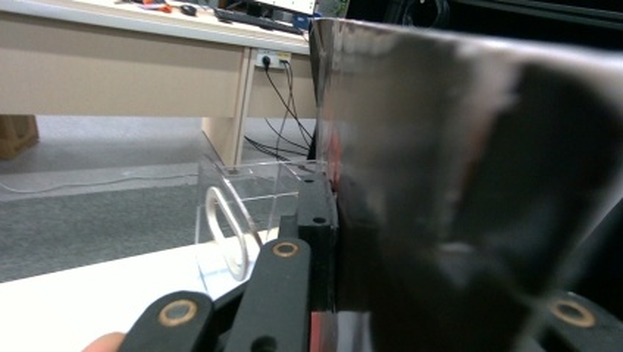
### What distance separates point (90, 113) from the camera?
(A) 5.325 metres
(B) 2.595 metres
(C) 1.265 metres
C

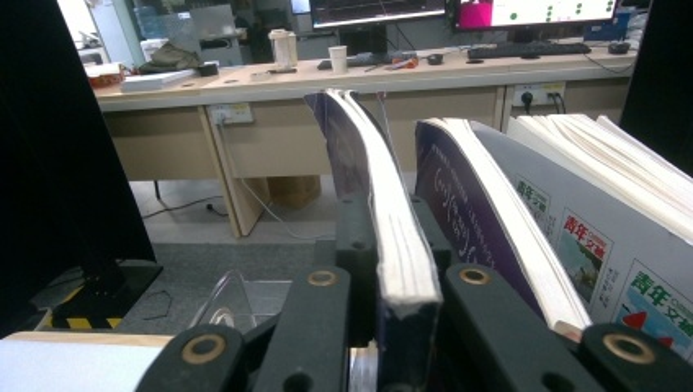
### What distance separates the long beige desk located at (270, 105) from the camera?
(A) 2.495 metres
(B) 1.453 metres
B

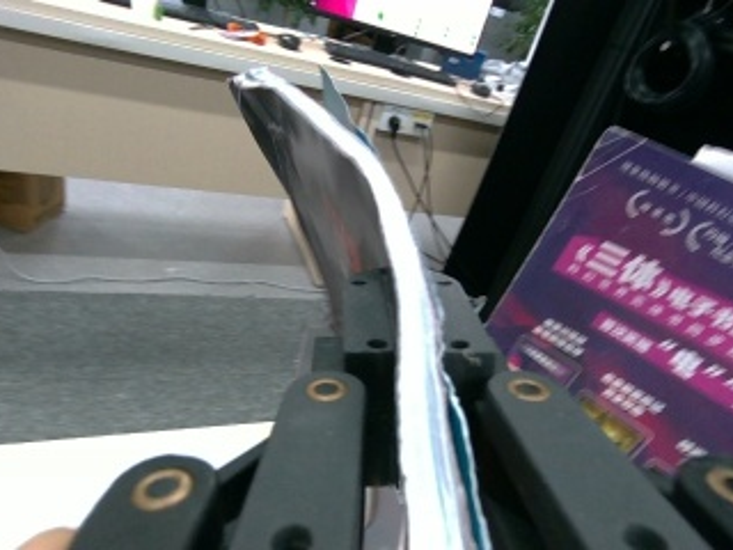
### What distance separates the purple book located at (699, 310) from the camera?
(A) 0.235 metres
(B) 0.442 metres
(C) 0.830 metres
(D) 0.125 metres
A

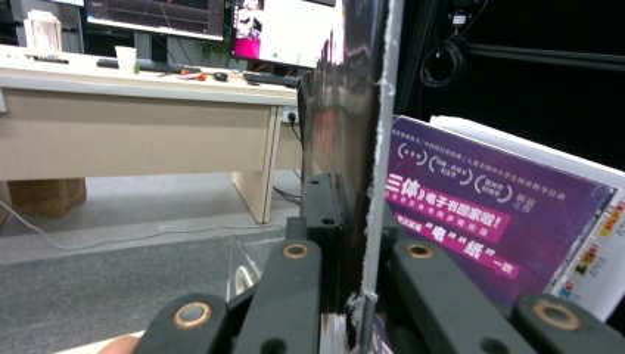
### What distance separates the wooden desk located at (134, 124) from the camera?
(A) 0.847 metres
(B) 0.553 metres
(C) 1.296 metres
C

